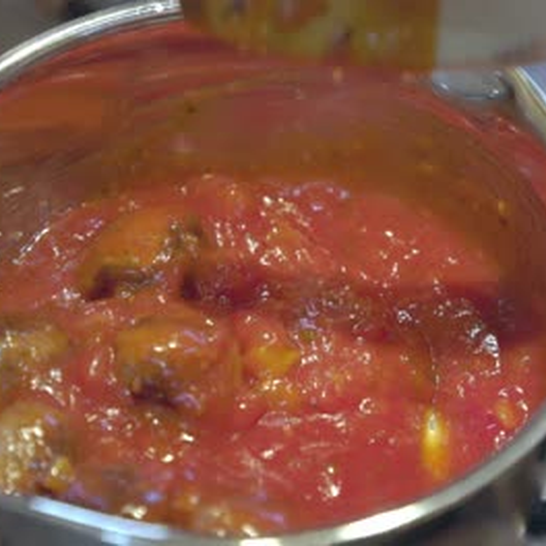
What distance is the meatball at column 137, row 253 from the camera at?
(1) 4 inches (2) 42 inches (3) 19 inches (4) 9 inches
(3) 19 inches
